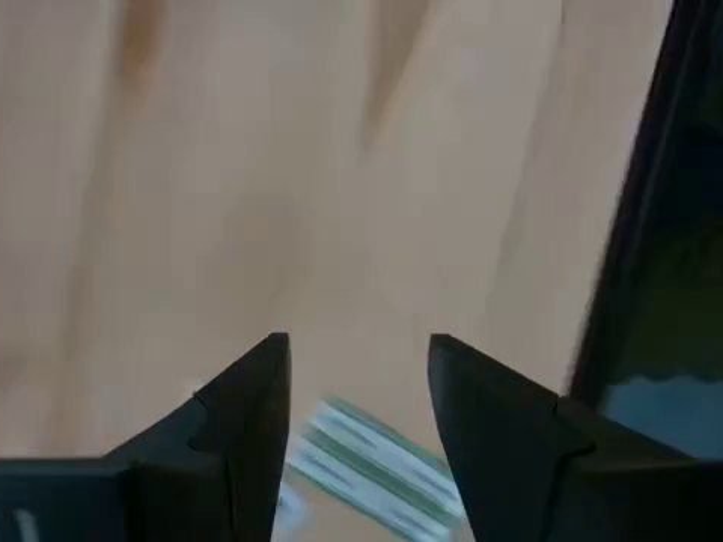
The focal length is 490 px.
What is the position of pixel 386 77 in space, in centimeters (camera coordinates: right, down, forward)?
(1.0, -8.2, 20.8)

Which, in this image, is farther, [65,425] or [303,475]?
[303,475]

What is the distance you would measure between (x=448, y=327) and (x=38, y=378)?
0.18 metres

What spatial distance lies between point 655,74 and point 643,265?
0.09 metres

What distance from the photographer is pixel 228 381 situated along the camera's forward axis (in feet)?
0.25

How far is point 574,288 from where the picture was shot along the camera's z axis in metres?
0.24

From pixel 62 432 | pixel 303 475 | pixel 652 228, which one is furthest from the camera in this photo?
pixel 652 228

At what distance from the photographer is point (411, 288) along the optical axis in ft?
0.72

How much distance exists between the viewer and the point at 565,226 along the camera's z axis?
237mm

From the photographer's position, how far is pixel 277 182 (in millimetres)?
202

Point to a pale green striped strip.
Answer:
[371,453]

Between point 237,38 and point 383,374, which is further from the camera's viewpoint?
point 383,374

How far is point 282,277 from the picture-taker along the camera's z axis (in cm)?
20.6

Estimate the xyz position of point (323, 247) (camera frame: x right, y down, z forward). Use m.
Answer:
(-0.017, -0.010, 0.209)

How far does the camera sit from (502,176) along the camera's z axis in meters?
0.23

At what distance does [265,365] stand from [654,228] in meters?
0.23

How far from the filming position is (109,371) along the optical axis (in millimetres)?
192

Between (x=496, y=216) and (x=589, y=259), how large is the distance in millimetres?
54
